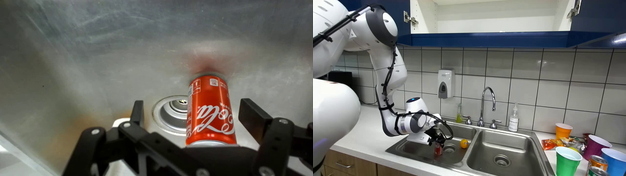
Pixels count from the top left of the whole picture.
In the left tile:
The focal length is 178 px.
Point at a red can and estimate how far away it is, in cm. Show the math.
Location: (211, 110)
Opposite edges: (187, 110), (231, 109)
Apparent span = sqrt((231 - 187)^2 + (110 - 109)^2) = 44 px
Real span ≈ 5.4 cm
Distance = focal length * real span / apparent span = 178 * 5.4 / 44 = 21.8 cm
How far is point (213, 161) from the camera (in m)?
0.084
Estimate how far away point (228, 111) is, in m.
0.217
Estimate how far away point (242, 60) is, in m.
0.231
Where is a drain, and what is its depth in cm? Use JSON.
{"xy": [169, 122], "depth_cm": 37.0}
